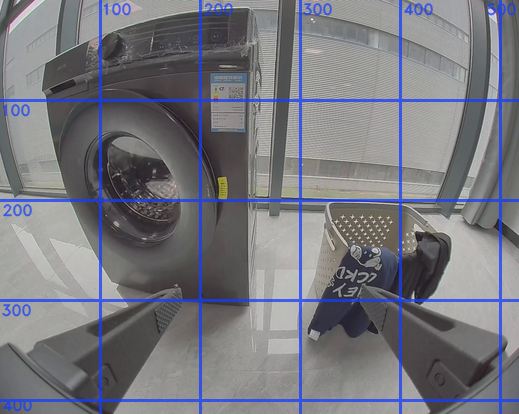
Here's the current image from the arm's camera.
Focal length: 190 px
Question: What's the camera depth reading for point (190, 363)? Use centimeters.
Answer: 47.0

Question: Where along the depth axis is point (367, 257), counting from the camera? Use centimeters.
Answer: 41.6

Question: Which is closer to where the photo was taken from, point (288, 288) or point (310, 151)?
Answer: point (288, 288)

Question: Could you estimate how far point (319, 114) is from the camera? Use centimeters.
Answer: 102.9

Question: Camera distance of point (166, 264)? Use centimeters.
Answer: 53.5

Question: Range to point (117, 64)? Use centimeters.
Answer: 26.7

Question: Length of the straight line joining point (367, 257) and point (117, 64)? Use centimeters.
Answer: 70.1

